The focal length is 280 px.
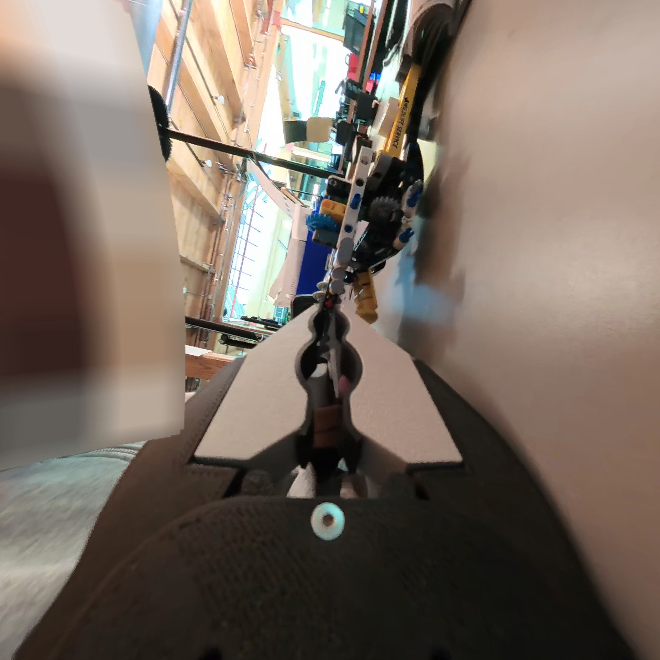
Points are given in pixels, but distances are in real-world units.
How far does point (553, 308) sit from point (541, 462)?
37mm

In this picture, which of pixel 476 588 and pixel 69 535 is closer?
pixel 476 588

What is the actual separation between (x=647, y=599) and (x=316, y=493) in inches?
8.17

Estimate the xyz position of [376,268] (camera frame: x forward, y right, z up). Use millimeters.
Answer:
(196, 33, 44)

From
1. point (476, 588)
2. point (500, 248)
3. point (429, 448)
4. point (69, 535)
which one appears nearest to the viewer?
point (476, 588)

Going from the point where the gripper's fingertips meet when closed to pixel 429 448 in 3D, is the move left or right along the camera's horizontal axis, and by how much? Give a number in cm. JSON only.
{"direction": "right", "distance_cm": 2.4}

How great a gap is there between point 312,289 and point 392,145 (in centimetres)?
50.7

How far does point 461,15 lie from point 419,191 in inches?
5.36

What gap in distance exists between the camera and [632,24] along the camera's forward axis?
64mm

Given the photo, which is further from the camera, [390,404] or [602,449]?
[390,404]

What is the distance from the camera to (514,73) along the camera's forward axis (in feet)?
0.36

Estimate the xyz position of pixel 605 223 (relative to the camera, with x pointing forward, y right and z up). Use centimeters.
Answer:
(6.1, 6.1, 2.4)

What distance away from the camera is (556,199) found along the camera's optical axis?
7.5cm

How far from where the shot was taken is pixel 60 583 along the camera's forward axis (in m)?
0.17

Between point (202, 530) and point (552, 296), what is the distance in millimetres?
93

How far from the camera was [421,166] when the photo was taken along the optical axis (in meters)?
0.17

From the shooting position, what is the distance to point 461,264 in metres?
0.12

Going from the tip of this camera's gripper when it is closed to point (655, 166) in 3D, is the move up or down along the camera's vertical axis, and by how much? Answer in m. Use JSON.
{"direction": "up", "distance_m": 0.017}

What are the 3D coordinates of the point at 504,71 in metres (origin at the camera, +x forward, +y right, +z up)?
(0.116, 0.073, 0.108)

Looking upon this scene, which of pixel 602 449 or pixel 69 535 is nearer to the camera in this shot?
pixel 602 449

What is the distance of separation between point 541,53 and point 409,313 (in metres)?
0.12

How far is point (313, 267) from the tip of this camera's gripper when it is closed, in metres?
0.55

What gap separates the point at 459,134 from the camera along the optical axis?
5.91 inches

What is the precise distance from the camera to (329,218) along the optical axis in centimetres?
16.4

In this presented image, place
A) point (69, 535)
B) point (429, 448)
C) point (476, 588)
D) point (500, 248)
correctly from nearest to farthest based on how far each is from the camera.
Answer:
point (476, 588)
point (429, 448)
point (500, 248)
point (69, 535)

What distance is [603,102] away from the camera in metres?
0.07

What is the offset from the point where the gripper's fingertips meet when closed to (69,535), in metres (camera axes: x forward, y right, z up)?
(0.048, -0.189, -0.163)
